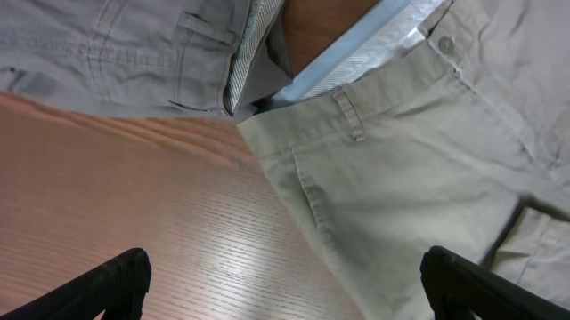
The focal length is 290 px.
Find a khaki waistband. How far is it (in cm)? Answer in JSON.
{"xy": [286, 127], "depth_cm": 28.1}
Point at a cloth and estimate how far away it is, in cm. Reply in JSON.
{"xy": [406, 159], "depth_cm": 28.5}
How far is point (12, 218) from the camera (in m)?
0.285
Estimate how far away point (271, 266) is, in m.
0.290
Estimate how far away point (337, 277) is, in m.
0.292
